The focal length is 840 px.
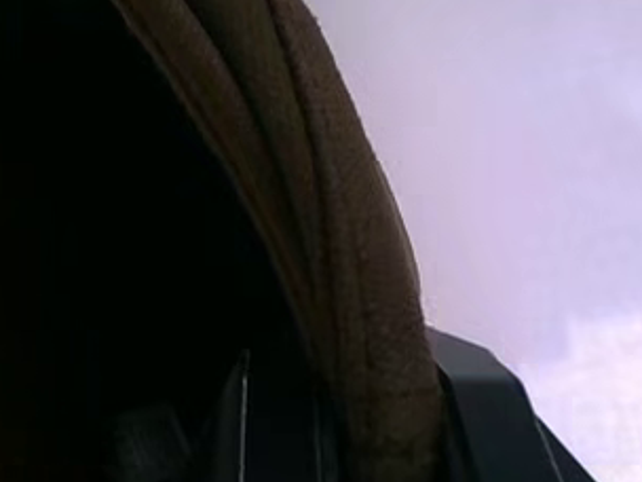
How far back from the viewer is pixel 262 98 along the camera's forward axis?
78mm

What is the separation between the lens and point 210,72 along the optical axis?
79 mm

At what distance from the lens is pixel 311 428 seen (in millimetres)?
68

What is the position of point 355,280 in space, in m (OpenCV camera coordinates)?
(0.003, 0.003, 0.072)

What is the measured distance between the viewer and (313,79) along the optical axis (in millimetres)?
80

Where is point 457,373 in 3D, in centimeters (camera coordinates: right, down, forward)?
(1.2, 1.2, 7.7)

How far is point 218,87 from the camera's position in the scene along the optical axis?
78 mm

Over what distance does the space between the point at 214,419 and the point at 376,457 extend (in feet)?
0.045

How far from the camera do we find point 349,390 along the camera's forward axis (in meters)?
0.070

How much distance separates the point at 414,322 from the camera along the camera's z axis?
0.073m

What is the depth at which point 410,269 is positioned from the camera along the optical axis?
0.253 ft

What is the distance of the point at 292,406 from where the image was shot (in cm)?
7.0

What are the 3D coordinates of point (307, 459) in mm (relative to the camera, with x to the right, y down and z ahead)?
(-1, 17, 65)
